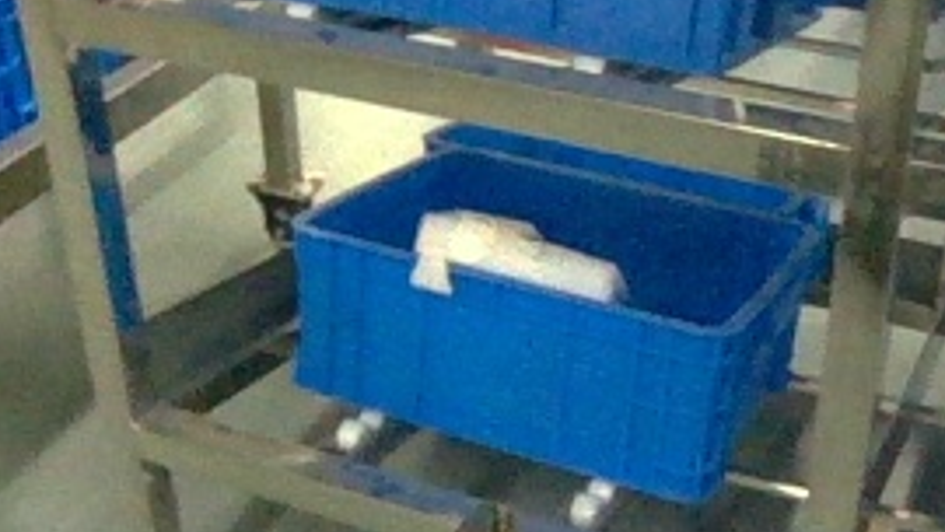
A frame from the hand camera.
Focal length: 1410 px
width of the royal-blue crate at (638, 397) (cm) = 44.7
